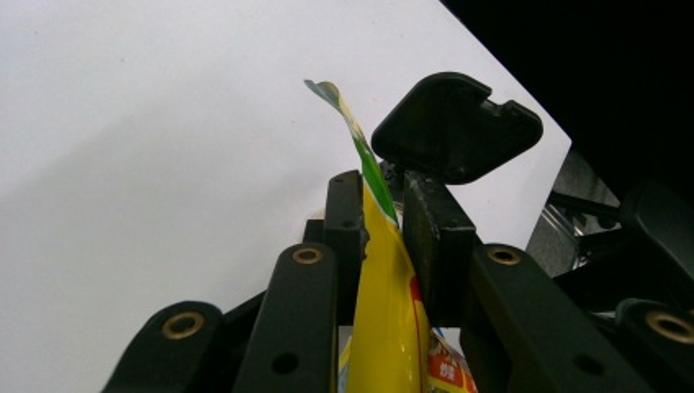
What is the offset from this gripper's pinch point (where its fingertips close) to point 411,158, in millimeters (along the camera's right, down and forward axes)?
(29, -25, 104)

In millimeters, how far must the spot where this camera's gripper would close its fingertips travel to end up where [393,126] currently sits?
91

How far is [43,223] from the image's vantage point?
21.3cm

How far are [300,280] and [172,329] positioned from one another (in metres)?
0.02

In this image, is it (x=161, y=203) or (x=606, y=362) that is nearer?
(x=606, y=362)

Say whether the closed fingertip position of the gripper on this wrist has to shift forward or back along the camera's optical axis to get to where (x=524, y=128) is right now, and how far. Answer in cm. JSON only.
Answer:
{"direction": "forward", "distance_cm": 6.7}

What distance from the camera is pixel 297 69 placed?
12.51 inches

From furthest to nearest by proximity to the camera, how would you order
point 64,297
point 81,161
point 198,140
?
point 198,140, point 81,161, point 64,297

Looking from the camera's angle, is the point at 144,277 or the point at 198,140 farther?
the point at 198,140

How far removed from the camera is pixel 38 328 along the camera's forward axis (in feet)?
0.65

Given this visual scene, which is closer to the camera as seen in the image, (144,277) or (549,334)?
(549,334)

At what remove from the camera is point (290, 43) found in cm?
32.3

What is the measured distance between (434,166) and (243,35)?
20.7 cm

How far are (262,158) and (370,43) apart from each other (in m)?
0.17

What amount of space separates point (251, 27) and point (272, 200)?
0.519 feet

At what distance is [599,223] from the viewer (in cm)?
147.6

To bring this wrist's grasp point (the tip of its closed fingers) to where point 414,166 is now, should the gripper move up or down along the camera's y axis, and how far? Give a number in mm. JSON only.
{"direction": "up", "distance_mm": 21}

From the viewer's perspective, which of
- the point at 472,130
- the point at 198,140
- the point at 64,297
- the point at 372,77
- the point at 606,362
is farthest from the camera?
the point at 372,77

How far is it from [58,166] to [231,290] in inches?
5.33

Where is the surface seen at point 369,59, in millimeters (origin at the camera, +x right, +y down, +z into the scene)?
(22, -137, 356)

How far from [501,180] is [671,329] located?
341mm

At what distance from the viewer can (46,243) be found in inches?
8.30

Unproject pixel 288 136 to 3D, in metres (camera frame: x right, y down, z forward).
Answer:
(-0.048, -0.050, 0.296)

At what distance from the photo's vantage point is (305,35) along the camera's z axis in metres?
0.33

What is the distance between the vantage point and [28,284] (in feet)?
0.66

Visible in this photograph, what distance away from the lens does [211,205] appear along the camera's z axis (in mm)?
256

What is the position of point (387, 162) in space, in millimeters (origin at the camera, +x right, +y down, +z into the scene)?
(25, -21, 226)
